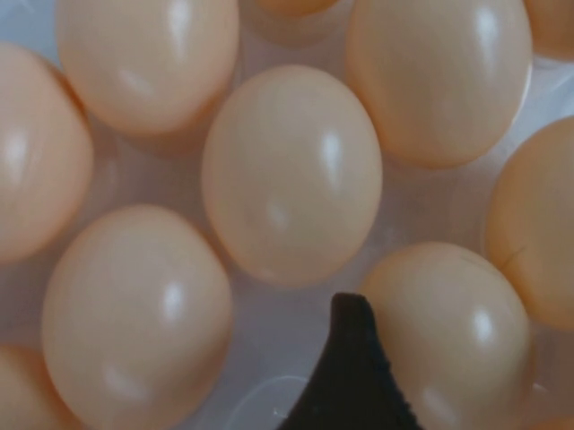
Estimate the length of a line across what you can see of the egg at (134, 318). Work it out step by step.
Real size ≈ 4.0 cm
Endpoints: (43, 318), (231, 318)
Size in the image = 231 − 43 = 188 px
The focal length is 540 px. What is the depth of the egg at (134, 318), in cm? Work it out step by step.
Distance from the camera = focal length × real size ÷ size in the image = 540 × 4.0 ÷ 188 = 11.5 cm
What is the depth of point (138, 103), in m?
0.120
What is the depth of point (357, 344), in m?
0.089
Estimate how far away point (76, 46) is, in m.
0.117
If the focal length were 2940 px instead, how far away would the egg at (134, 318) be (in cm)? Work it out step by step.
Distance from the camera = focal length × real size ÷ size in the image = 2940 × 4.0 ÷ 188 = 62.6 cm
